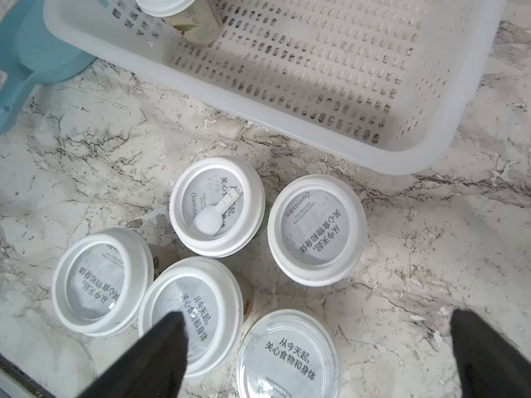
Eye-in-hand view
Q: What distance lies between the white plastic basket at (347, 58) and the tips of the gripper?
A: About 27.7 centimeters straight-line.
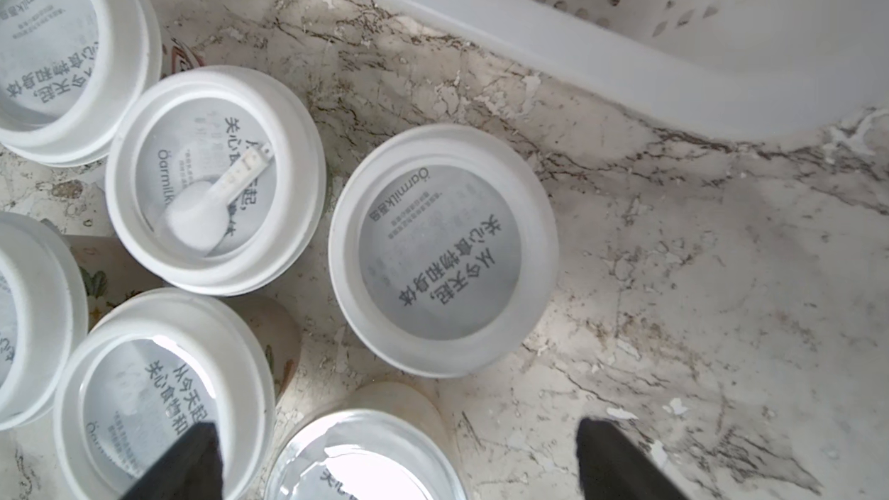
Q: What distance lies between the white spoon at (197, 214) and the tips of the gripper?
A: About 9.6 centimeters straight-line.
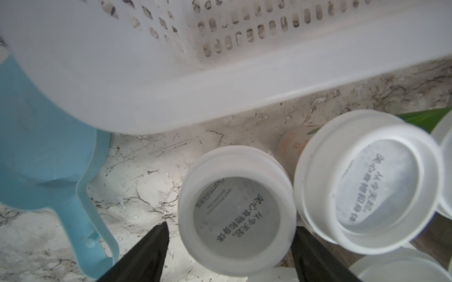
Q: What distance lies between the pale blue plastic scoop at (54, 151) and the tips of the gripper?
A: About 19.0 centimeters straight-line.
